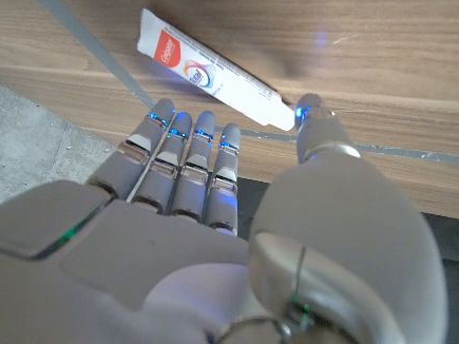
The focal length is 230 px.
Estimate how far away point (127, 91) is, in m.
0.237
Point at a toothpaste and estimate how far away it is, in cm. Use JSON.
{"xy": [179, 53], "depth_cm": 14.2}
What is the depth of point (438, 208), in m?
0.372
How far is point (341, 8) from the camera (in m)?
0.106
